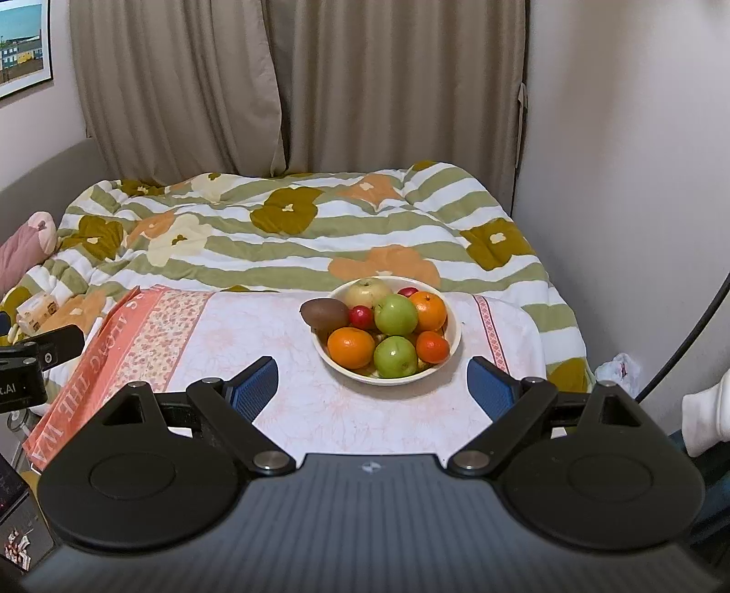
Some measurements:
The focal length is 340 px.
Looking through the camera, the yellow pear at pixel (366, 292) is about 450 mm away.
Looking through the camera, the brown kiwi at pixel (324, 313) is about 424 mm away.
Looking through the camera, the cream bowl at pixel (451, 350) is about 410 mm away.
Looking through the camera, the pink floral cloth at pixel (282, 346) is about 460 mm away.
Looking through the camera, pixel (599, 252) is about 843 mm away.
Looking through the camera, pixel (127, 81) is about 1103 mm away.
